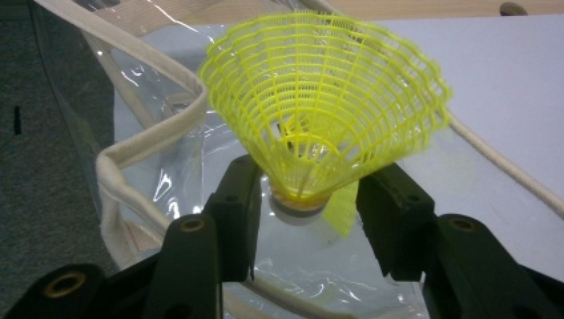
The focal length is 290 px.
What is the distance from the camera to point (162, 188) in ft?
0.857

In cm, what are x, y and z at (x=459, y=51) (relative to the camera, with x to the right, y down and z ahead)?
(22.8, -13.8, 36.5)

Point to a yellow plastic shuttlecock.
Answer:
(319,113)

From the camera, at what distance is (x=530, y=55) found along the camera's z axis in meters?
0.382

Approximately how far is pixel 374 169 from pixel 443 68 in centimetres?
33.1

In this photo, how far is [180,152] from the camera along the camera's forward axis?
0.888ft

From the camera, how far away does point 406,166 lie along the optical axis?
30.5cm

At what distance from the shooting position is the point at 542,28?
1.315ft

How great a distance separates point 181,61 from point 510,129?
385 mm

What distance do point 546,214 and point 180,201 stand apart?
0.388 metres

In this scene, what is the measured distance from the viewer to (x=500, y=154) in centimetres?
32.8

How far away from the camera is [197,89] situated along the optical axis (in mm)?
148

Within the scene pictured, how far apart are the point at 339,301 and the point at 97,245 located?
2.835 feet

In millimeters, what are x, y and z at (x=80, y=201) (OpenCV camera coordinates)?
(-620, 131, 883)

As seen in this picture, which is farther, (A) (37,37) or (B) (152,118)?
(A) (37,37)

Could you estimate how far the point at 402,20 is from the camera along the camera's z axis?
1.193 ft

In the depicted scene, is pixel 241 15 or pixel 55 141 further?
pixel 55 141

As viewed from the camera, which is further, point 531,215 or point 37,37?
point 37,37
